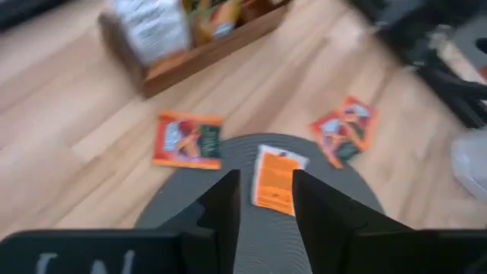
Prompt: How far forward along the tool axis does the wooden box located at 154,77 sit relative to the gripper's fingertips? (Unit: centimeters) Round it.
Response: 16 centimeters.

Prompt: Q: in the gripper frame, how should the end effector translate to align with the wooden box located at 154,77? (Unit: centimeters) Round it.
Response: 10 centimeters to the left, 3 centimeters up.

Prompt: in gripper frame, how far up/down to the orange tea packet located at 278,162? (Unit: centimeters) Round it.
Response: 8 centimeters down.

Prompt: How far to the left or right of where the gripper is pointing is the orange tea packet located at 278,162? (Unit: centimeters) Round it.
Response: 3 centimeters to the right.

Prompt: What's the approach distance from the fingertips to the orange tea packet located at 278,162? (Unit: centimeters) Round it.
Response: 20 centimeters.

